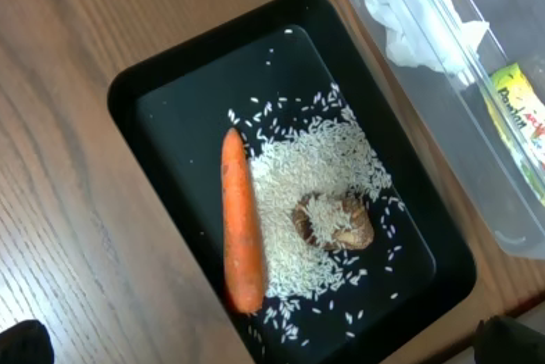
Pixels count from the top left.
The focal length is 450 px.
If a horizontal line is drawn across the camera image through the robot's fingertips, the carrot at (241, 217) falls above it.
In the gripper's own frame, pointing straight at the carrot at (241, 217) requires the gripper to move down.
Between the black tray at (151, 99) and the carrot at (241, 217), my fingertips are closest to the carrot.
